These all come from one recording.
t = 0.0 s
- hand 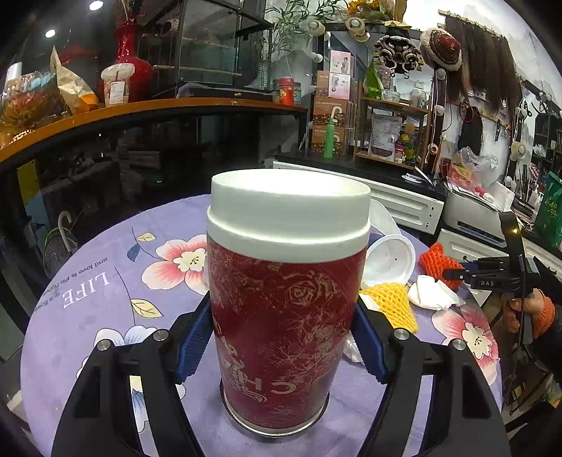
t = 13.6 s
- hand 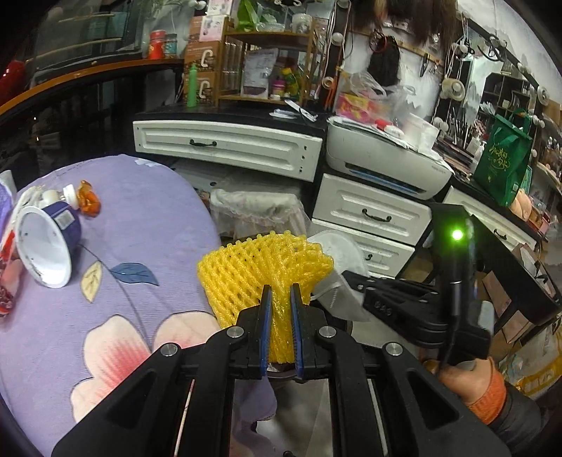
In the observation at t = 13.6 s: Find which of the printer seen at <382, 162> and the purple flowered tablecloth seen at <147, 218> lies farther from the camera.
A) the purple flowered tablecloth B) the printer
B
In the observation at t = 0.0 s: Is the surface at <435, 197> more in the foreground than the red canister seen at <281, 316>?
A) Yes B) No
B
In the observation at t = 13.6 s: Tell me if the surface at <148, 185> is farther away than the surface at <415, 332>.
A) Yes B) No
A
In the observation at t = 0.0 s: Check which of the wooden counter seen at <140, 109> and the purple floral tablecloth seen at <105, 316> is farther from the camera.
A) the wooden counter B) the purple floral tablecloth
A
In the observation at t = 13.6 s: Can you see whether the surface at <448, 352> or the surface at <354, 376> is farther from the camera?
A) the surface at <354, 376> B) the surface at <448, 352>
B
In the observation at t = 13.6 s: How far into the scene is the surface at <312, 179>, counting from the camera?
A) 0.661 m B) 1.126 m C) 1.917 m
A
